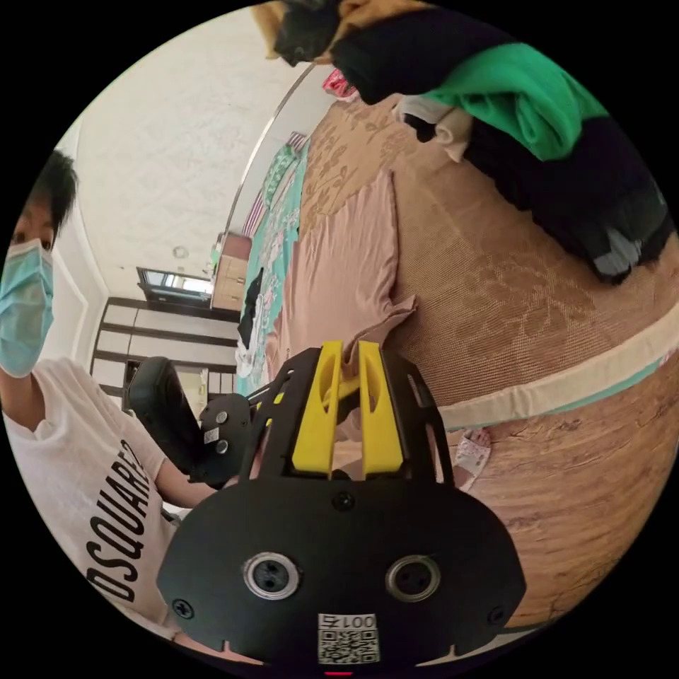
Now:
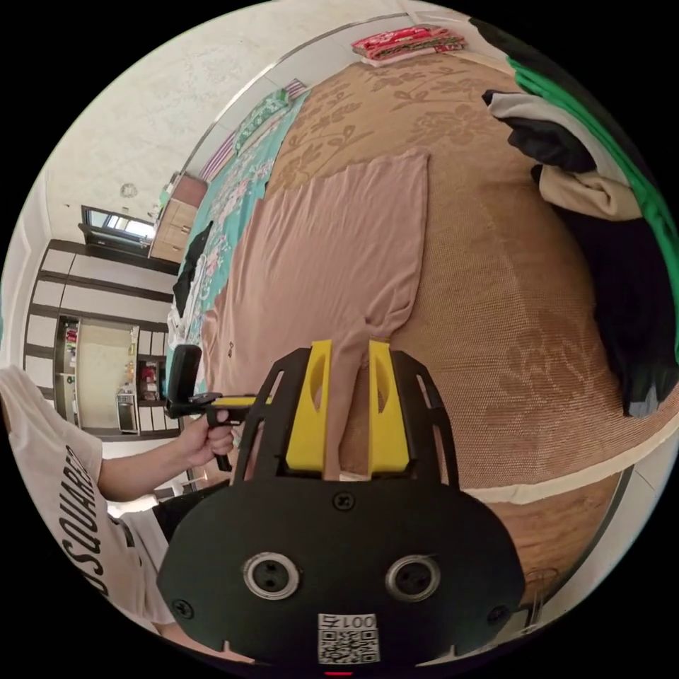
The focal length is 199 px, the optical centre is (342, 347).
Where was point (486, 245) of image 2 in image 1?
[435, 217]
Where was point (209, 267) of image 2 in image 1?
[266, 302]
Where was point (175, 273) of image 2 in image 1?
[238, 319]
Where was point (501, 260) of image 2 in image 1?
[446, 222]
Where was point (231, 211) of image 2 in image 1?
[276, 257]
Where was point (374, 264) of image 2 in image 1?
[370, 260]
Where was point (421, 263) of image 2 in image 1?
[397, 247]
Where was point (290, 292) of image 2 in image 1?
[324, 299]
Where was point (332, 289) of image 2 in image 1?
[348, 287]
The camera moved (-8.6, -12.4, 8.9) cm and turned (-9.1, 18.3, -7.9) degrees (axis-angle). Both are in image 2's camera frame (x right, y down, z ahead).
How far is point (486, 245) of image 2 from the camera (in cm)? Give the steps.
Same point in image 1: (435, 217)
Lens distortion: too large to triangulate
Depth: about 20.4 cm
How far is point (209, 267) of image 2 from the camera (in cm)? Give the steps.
Same point in image 1: (266, 302)
Lens distortion: too large to triangulate
Depth: about 75.8 cm
